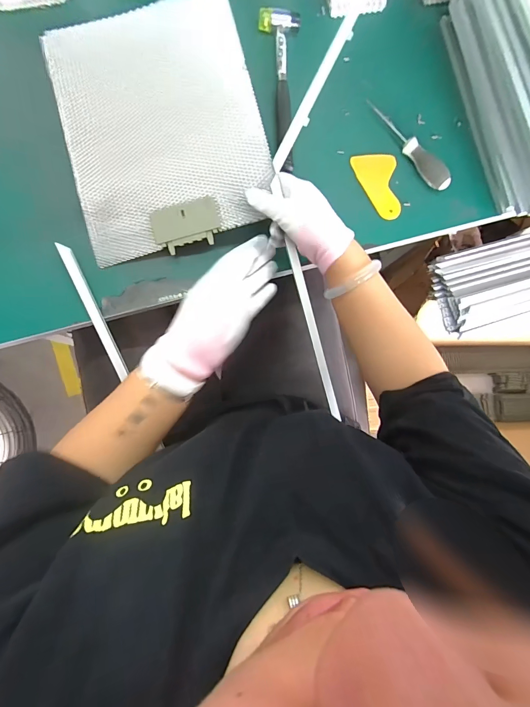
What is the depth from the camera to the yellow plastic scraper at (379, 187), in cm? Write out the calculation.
Opposite edges: (385, 153), (385, 220)
Actual size across the view ≈ 10.1 cm
Apparent size = 220 - 153 = 67 px
Focal length ≈ 340 px
Depth = focal length × actual size / apparent size = 340 × 10.1 / 67 = 51.3 cm
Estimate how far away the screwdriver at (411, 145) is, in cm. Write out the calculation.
Opposite edges: (367, 100), (446, 189)
Actual size across the view ≈ 17.8 cm
Apparent size = √((446 - 367)² + (189 - 100)²) = 119 px
Depth = focal length × actual size / apparent size = 340 × 17.8 / 119 = 50.9 cm
